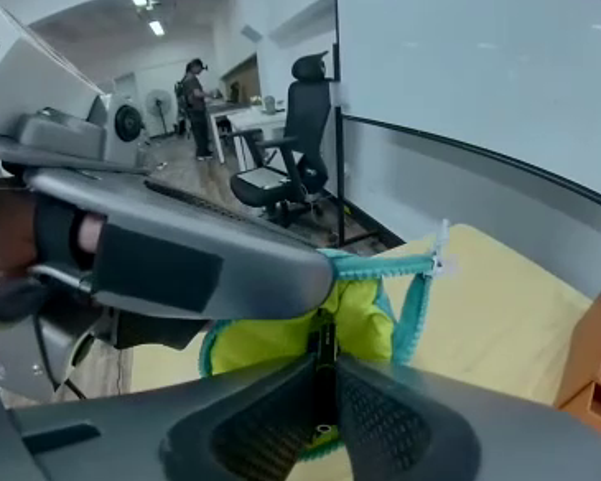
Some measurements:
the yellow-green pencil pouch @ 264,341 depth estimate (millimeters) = 99
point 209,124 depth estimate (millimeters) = 3474
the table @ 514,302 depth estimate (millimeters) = 264
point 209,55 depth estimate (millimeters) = 4033
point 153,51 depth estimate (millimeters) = 3675
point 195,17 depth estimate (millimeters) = 3556
